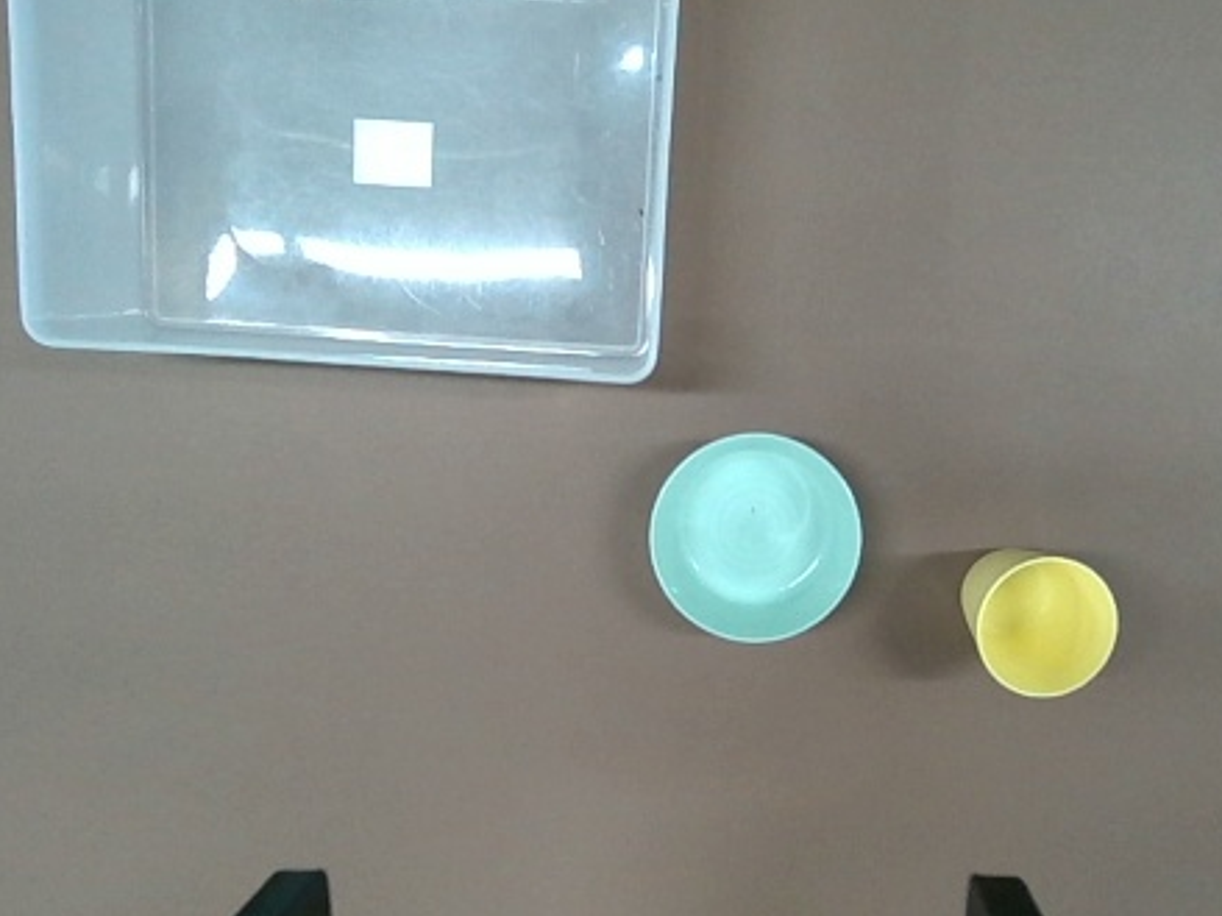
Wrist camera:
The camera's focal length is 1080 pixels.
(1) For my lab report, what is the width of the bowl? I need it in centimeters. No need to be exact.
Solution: Edge to edge, the bowl spans 12 cm.
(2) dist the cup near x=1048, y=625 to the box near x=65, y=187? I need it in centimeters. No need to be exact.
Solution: Between the cup and the box, the distance is 59 cm.
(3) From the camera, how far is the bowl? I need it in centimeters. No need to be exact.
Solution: The bowl sits 65 cm from the camera.
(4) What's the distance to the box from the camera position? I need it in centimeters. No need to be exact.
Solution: From the lens, the box is about 56 cm away.
